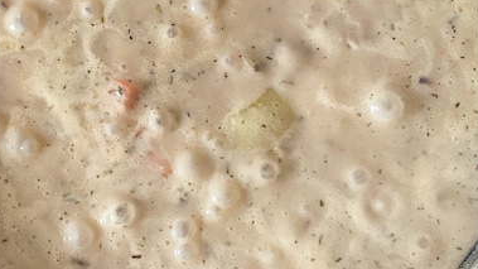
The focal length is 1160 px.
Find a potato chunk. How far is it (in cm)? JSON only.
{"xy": [259, 123], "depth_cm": 40.5}
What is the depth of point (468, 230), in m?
0.421
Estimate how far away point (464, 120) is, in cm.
41.9
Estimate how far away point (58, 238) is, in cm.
40.5
